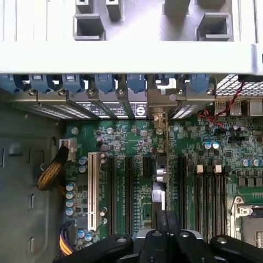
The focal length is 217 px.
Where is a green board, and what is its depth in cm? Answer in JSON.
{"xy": [121, 136], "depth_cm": 25.8}
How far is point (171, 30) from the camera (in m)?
0.284
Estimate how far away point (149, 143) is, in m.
0.257
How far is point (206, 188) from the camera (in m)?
0.251
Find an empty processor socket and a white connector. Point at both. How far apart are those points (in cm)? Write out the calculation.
Empty processor socket: at (261, 224), depth ≈ 25.1 cm
White connector: at (91, 189), depth ≈ 24.2 cm
Difference across the image ≈ 20.1 cm
Depth difference = 25.1 - 24.2 = 0.9 cm
Distance = sqrt(difference across the image^2 + depth difference^2) = sqrt(20.1^2 + 0.9^2) = 20.1 cm
